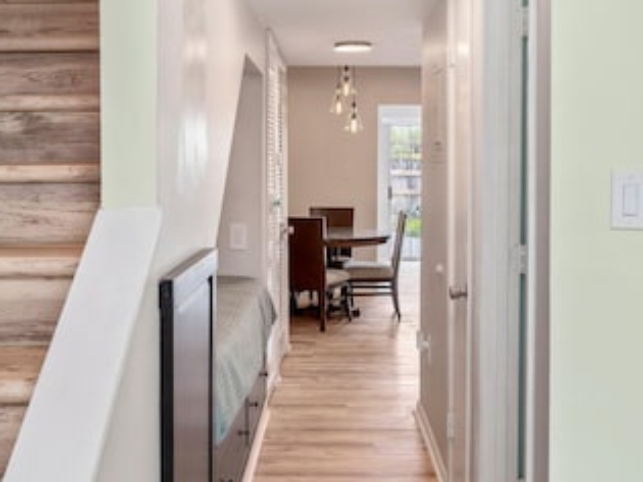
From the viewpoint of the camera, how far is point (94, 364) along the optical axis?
1176mm

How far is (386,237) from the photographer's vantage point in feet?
21.4

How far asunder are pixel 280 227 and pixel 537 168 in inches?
129

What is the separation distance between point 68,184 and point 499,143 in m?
1.33

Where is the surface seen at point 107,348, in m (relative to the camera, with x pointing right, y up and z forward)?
(-0.36, -0.18, 1.20)

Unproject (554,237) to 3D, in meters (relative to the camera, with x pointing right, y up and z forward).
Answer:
(0.51, 0.01, 1.54)

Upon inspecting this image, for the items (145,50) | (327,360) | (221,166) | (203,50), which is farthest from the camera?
(327,360)

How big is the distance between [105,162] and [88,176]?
1.30 ft

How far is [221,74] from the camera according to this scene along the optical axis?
8.25ft

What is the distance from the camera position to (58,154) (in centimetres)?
208

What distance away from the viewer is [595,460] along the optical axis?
1.59 meters

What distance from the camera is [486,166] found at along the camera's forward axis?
2.30 metres

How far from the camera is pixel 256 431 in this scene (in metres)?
3.56

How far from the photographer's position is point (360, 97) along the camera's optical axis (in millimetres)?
7415

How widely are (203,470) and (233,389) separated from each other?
2.14 ft

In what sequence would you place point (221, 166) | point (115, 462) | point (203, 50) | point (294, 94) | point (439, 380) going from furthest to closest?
point (294, 94), point (439, 380), point (221, 166), point (203, 50), point (115, 462)

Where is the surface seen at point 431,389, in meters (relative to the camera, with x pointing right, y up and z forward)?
(0.54, -0.71, 3.51)

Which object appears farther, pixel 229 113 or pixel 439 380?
pixel 439 380

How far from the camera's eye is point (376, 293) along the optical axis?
7562mm

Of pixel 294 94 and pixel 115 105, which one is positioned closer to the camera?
pixel 115 105

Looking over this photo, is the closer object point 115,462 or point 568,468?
point 115,462

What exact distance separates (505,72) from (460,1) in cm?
55

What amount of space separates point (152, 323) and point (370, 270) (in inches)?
211
